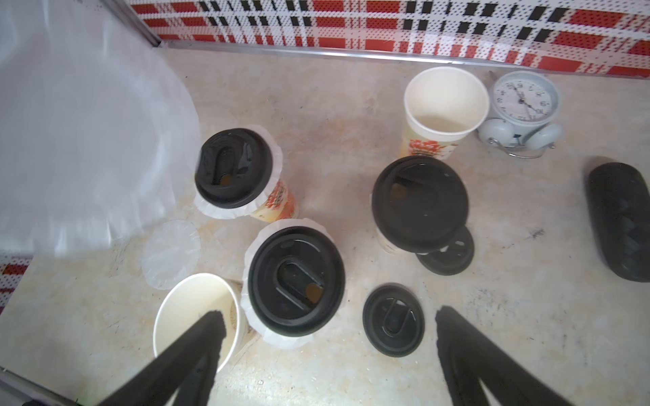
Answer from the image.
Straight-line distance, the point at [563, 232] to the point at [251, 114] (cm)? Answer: roughly 59.8 centimeters
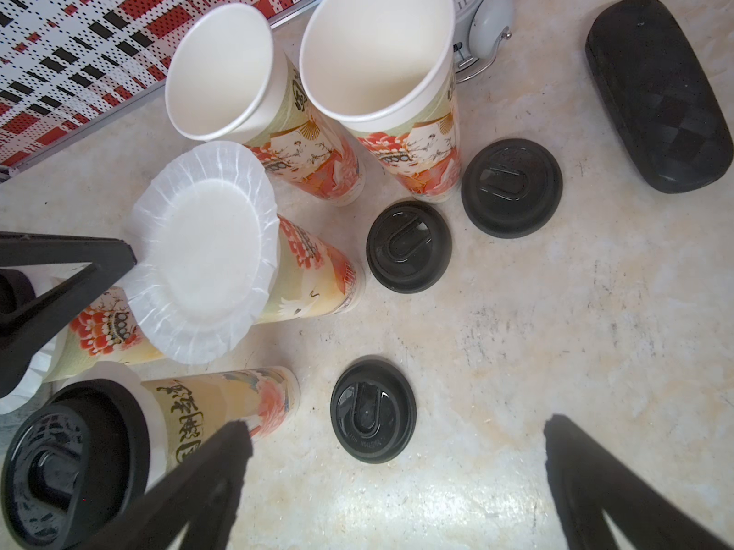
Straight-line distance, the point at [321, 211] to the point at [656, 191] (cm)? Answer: roughly 32.5 centimeters
